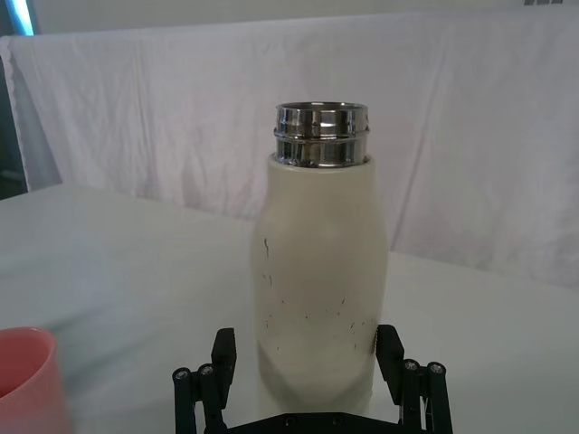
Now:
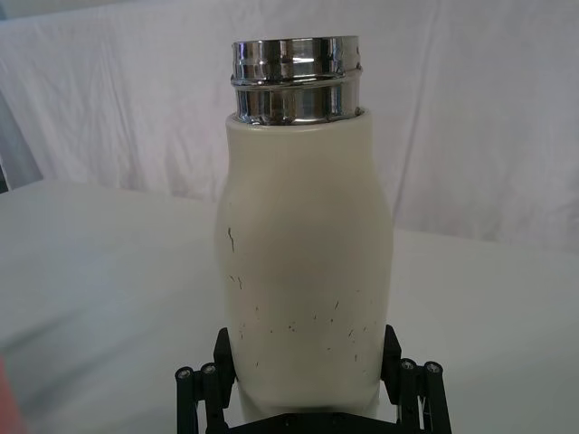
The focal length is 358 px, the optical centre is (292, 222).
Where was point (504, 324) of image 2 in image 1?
[488, 347]
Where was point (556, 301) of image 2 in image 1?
[538, 330]
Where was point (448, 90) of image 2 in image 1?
[450, 130]
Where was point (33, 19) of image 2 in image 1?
[71, 36]
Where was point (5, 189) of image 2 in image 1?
[25, 190]
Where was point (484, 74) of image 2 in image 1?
[483, 118]
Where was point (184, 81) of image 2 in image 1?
[206, 102]
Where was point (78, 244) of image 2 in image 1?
[98, 247]
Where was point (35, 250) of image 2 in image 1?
[58, 250]
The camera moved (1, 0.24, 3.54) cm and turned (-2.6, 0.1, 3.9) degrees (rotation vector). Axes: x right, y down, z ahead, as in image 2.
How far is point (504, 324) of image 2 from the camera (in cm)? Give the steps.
In image 1: (488, 347)
Lens distortion: small
With the camera's turn undone = (488, 347) rotated by (2.6, -0.1, -3.9) degrees = (492, 316)
Disparity in x = 492 - 504 = -12 px
Pixels from centre = 492 - 292 = 200 px
Depth = (focal length * move right - pixels from centre * move ahead) / disparity = (358 * 1 - 200 * 3.54) / (-12) = (358 - 708) / (-12) = -350 / (-12) = 29.2 cm
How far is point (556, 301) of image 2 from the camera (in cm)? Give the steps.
In image 1: (538, 330)
Lens distortion: small
With the camera's turn undone = (538, 330) rotated by (2.6, -0.1, -3.9) degrees = (540, 296)
Disparity in x = 540 - 556 = -16 px
Pixels from centre = 540 - 292 = 248 px
Depth = (focal length * move right - pixels from centre * move ahead) / disparity = (358 * 1 - 248 * 3.54) / (-16) = (358 - 877.92) / (-16) = -519.92 / (-16) = 32.5 cm
